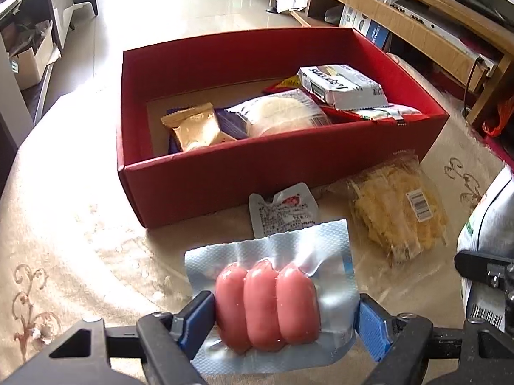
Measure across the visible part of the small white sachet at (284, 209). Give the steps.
Real span ≈ 5.5 cm
Endpoints: (250, 217), (316, 202)
Span in the image = sqrt((316 - 250)^2 + (217 - 202)^2) = 68 px
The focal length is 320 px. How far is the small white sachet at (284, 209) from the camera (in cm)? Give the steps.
Distance from the camera = focal length * real span / span in the image = 320 * 5.5 / 68 = 25.9 cm
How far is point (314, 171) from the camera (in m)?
0.248
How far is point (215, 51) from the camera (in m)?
0.296
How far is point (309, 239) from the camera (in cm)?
14.1
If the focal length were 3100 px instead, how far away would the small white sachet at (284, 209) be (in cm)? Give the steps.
Distance from the camera = focal length * real span / span in the image = 3100 * 5.5 / 68 = 250.7 cm
